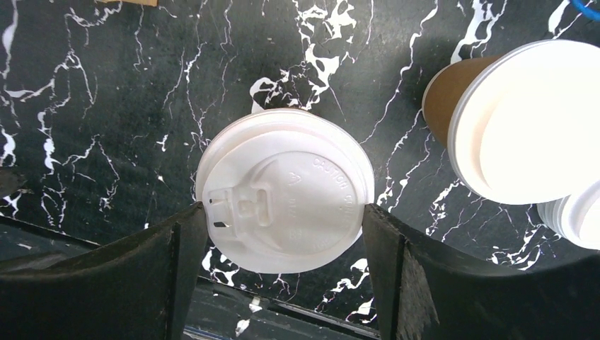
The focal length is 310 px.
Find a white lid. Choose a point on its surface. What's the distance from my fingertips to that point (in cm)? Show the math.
Where the fingertips would meet: pixel (284, 209), depth ~ 14.9 cm
White lid: pixel (286, 180), depth ~ 13.8 cm
Forward = object depth - fingertip depth = 13.8 - 14.9 = -1.1 cm
Right of the fingertips ~ 0.1 cm
Down from the fingertips ~ -1.4 cm
Total distance = sqrt(forward**2 + right**2 + down**2) = sqrt((-1.1)**2 + 0.1**2 + (-1.4)**2) = 1.8 cm
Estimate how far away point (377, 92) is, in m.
0.246
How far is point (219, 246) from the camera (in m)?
0.150
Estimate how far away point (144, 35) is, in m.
0.230
